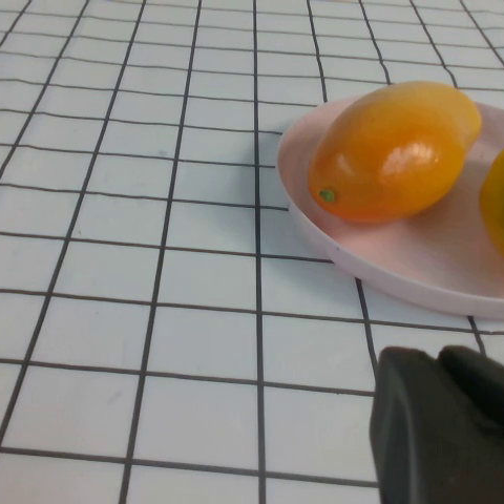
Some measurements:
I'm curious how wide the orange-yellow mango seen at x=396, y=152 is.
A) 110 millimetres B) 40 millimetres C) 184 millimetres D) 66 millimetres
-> D) 66 millimetres
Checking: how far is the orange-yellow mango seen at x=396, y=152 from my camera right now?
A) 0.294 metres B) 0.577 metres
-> A) 0.294 metres
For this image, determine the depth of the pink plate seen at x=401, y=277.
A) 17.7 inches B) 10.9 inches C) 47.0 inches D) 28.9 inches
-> B) 10.9 inches
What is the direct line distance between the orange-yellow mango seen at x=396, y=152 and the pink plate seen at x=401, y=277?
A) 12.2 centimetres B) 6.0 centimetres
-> B) 6.0 centimetres
